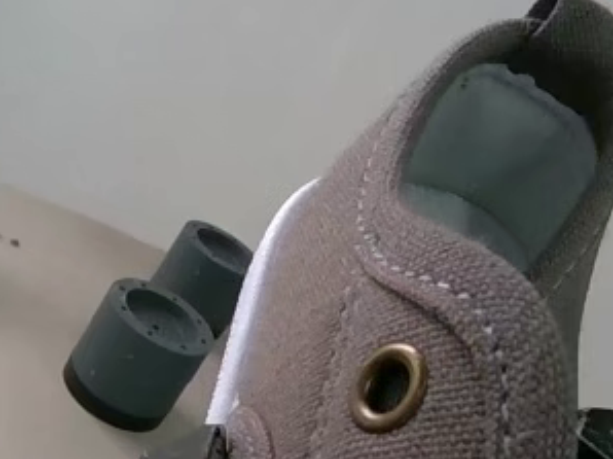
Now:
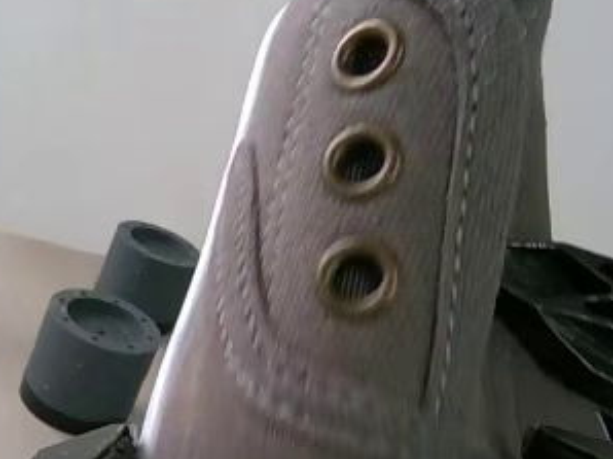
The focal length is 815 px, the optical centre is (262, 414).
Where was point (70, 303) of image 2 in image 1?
[130, 293]
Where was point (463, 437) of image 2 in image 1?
moved
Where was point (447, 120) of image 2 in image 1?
moved
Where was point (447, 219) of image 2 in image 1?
moved
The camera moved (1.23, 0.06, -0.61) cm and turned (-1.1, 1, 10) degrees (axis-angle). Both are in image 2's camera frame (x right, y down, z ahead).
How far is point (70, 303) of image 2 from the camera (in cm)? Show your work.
Match in image 1: (130, 293)
Lens distortion: small
With the camera's turn undone = (130, 293) rotated by (1.1, -1, -10) degrees = (95, 303)
Disparity in x = 95 − 70 = 25 px
Pixels from centre = 95 − 262 = -167 px
Depth = (focal length × move right − pixels from centre × move ahead) ÷ disparity = (815 × 1.23 − (-167) × (-0.61)) ÷ 25 = (1002.45 − 101.87) ÷ 25 = 900.58 ÷ 25 = 36.0 cm
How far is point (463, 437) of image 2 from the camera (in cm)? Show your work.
Match in image 1: it moved, so can't triangulate
Estimated depth ≈ 8.7 cm
